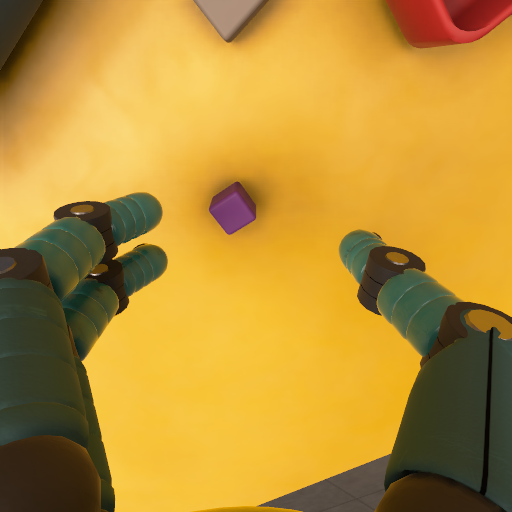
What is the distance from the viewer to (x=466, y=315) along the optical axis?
0.079 metres

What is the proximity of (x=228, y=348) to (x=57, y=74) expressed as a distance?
0.608 feet

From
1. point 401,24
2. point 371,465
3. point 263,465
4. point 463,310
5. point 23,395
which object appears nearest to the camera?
point 23,395

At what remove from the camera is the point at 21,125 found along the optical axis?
0.147 meters

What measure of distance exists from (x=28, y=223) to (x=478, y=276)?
10.61 inches

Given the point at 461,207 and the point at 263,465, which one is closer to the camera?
the point at 461,207

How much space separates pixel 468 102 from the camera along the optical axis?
14.3 cm

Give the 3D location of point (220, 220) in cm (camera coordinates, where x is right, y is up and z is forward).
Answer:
(-1.8, 1.8, 15.3)

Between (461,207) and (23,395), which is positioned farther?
(461,207)

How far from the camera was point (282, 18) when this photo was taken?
0.414 ft

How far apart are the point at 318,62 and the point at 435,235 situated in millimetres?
114

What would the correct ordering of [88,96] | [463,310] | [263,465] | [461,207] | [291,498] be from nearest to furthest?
[463,310] < [88,96] < [461,207] < [263,465] < [291,498]

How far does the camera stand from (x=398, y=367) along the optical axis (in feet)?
0.779

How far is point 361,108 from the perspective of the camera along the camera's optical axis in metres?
0.144

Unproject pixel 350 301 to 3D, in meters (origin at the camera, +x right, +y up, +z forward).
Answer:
(0.062, -0.030, 0.203)

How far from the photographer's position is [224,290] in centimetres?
19.8

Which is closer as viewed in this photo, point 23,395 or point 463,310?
point 23,395

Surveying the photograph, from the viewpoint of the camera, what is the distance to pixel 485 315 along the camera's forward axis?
0.079 meters

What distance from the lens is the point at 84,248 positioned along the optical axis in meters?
0.087

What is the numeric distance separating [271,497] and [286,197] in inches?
14.06

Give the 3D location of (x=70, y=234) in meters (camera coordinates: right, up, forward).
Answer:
(-0.051, 0.006, 0.085)

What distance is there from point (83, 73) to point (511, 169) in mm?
212

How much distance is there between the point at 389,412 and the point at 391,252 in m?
0.221
